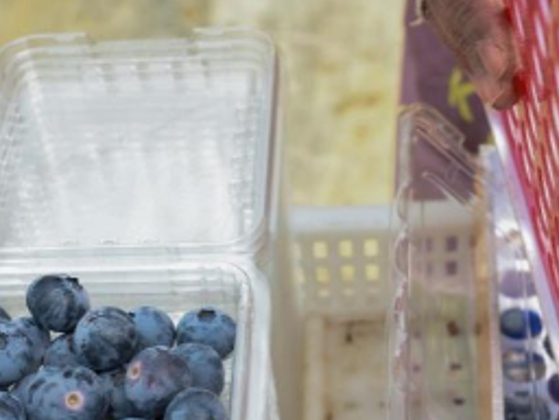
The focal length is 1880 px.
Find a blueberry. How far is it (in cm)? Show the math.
Location: (64, 403)
Edges: (22, 403), (105, 403)
Size in pixels = 105 - 22 = 83 px
True size ≈ 1.9 cm
Depth = focal length * true size / size in pixels = 1880 * 1.9 / 83 = 43.0 cm
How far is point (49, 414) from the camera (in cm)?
42.9
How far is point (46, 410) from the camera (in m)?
0.43
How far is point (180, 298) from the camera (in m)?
0.46
